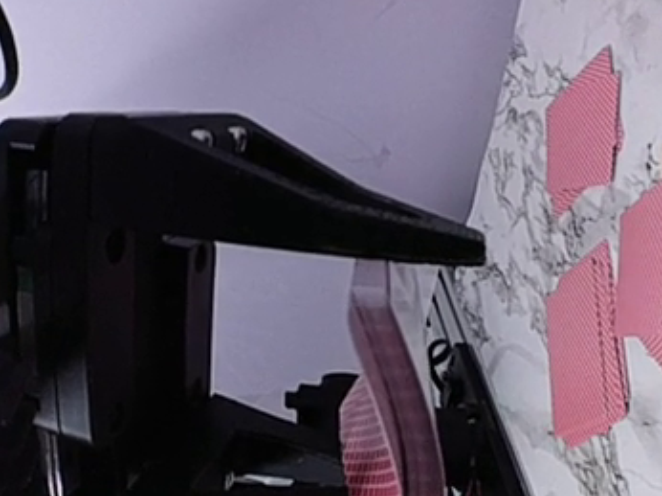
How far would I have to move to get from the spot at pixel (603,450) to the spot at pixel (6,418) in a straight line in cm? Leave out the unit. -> 30.0
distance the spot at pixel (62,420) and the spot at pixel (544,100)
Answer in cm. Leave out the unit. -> 39.4
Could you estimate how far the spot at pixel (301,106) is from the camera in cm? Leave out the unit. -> 57.6
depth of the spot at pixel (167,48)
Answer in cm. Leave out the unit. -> 54.5
